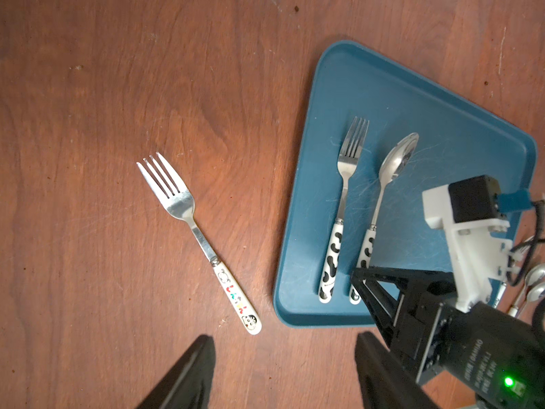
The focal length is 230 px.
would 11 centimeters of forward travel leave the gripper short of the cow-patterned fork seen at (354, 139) Yes.
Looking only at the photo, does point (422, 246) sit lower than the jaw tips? No.
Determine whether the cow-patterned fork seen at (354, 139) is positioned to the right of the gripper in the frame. Yes.
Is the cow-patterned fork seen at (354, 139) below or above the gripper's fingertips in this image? Above.
